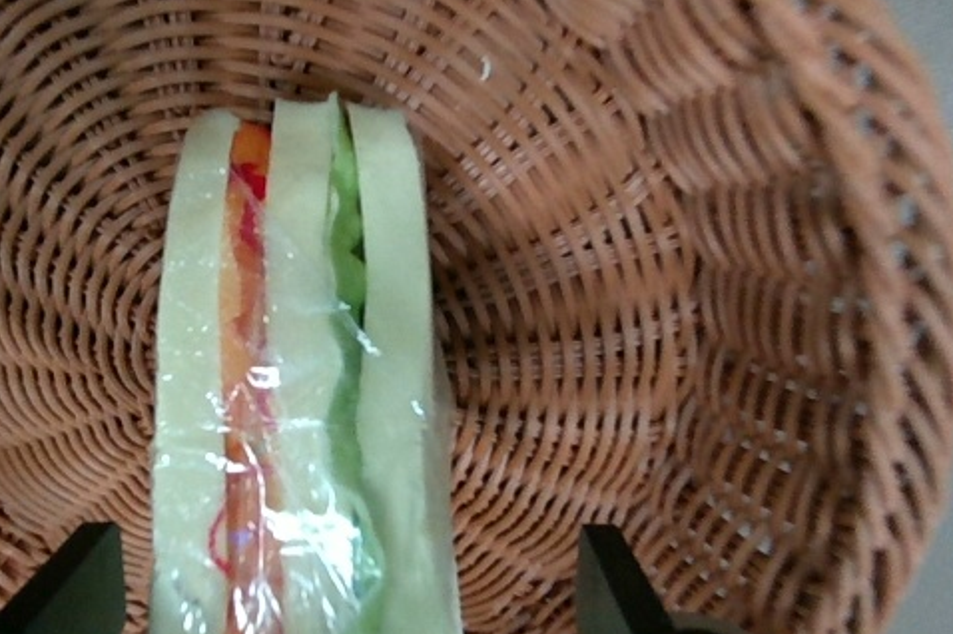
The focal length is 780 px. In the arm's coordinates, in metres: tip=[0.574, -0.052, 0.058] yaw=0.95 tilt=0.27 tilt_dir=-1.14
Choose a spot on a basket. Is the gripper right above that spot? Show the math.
Basket: at (708, 300)
Where the gripper would land: (356, 535)
Offset right in the picture ≈ 0.075 m
Offset up in the picture ≈ 0.039 m
Picture right, in the arm's axes = (cos(yaw), sin(yaw)) = (cos(0.95), sin(0.95)) = (0.582, 0.813)
Picture up, in the arm's axes = (-sin(yaw), cos(yaw)) = (-0.813, 0.582)
Move = offset right × picture right + offset up × picture up = 0.075 × (0.582, 0.813) + 0.039 × (-0.813, 0.582) = (0.012, 0.084) m
Goal = tip + move = (0.574, -0.052) + (0.012, 0.084) = (0.586, 0.032) m
Distance to move = √(0.012² + 0.084²) = 0.085 m
Lined up (within 0.02 m)? 0.085 ≥ 0.02, so no
